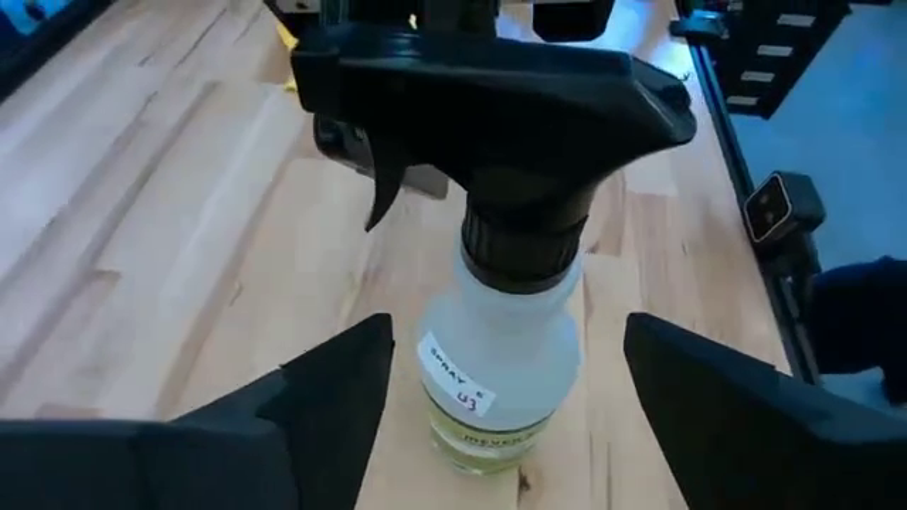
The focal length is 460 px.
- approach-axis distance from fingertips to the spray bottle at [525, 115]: 10 millimeters
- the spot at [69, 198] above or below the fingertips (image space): above
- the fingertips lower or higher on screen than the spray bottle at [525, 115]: lower
